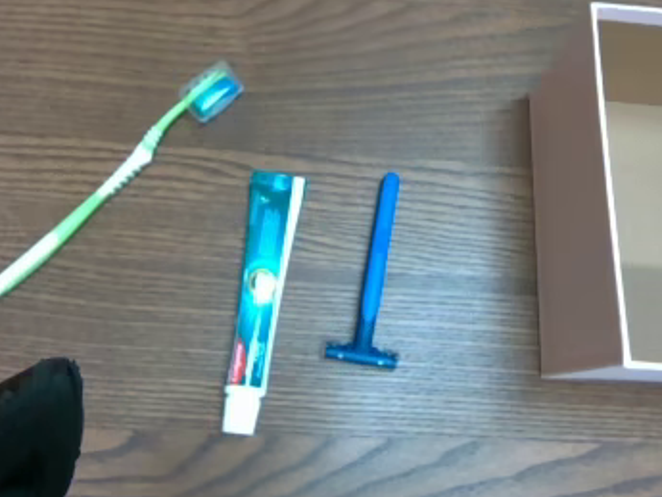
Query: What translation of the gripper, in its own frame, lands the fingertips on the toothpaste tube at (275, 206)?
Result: Left 6.7 cm, down 10.7 cm and forward 24.7 cm
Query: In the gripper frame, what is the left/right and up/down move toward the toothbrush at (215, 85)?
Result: Left 10.8 cm and down 5.0 cm
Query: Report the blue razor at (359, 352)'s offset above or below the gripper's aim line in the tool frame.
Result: Down 16.7 cm
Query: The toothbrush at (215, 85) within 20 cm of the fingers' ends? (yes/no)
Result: No
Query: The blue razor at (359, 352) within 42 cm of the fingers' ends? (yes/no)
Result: Yes
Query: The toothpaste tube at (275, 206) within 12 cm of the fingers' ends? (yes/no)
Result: No
